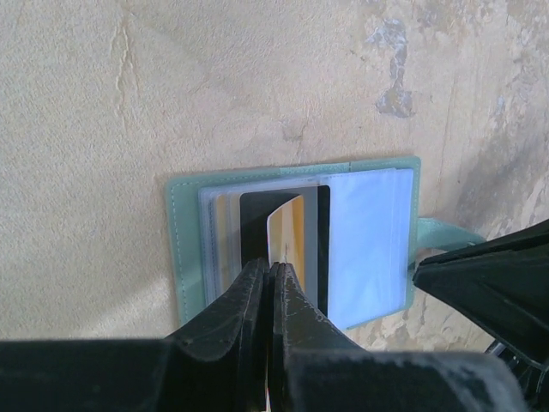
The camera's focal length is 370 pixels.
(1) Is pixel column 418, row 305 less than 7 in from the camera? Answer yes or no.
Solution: no
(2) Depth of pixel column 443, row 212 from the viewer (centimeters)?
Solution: 26 cm
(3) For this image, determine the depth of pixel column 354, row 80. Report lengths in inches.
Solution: 8 in
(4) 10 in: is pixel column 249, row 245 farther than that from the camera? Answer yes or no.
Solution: no
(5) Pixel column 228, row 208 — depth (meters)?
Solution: 0.18 m
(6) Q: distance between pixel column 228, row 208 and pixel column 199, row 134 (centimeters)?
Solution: 4 cm
